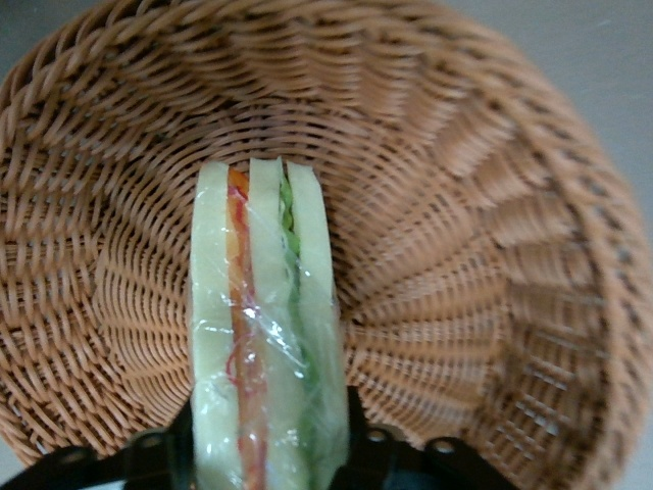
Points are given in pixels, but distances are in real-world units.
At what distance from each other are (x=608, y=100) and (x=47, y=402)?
0.998ft

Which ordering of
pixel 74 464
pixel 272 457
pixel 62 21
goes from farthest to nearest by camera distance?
1. pixel 62 21
2. pixel 272 457
3. pixel 74 464

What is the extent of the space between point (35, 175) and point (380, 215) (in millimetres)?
151

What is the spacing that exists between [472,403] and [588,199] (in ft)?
0.394

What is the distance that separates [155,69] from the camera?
0.150m

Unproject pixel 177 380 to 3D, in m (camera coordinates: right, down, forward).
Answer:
(-0.086, 0.073, 0.223)

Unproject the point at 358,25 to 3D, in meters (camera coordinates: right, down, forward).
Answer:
(0.009, -0.070, 0.123)

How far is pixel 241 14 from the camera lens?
129 mm

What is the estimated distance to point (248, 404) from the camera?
0.125 meters

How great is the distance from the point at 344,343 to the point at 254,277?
0.078 meters

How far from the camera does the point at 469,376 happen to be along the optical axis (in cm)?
19.6

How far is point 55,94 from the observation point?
0.487ft

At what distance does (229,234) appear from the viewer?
142 mm

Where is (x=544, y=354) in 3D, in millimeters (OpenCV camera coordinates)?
(93, 45, 171)

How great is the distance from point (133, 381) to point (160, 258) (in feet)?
0.273

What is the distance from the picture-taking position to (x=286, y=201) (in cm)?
15.2

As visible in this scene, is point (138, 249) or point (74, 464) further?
point (138, 249)

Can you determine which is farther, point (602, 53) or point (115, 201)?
point (115, 201)

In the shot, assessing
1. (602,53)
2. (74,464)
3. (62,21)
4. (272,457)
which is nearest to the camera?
(74,464)

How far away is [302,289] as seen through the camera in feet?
0.457

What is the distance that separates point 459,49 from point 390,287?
104mm

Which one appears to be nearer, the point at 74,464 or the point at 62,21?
the point at 74,464

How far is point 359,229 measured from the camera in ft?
0.595
